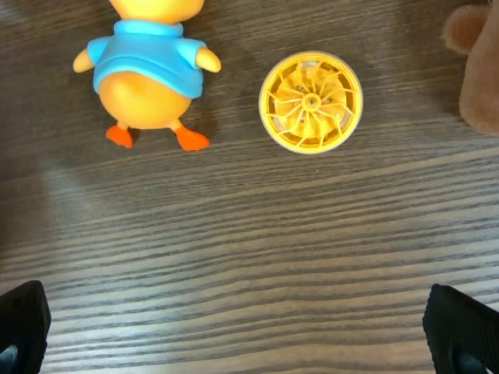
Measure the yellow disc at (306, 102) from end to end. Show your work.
Real size ≈ 5.1 cm
Endpoints: (260, 102), (362, 102)
Size in the image = 362 - 260 = 102 px
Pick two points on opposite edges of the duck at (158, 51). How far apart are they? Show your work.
Real size ≈ 7.0 cm
Endpoints: (81, 51), (210, 51)
Size in the image = 210 - 81 = 129 px
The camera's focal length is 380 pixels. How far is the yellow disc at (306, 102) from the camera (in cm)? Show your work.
Depth = focal length · real size / size in the image = 380 · 5.1 / 102 = 19.0 cm
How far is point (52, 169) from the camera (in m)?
0.246
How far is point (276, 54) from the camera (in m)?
0.216
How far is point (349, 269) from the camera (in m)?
0.226
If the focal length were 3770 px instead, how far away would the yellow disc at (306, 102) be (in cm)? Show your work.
Depth = focal length · real size / size in the image = 3770 · 5.1 / 102 = 188.5 cm
